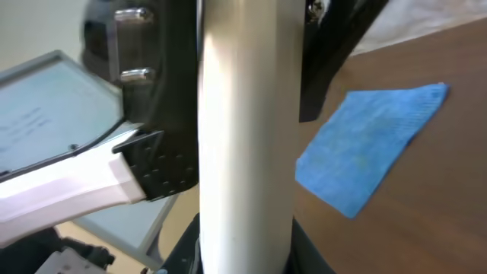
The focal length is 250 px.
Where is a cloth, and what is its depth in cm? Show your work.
Location: (354, 149)
Edges: (319, 197), (401, 90)
Size in the image = sqrt((401 - 319)^2 + (197 - 90)^2) = 135 px
Real size ≈ 29.9 cm
Depth = focal length * real size / size in the image = 250 * 29.9 / 135 = 55.4 cm
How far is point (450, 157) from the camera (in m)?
0.37
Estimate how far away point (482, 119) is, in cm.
36.9
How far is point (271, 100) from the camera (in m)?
0.06
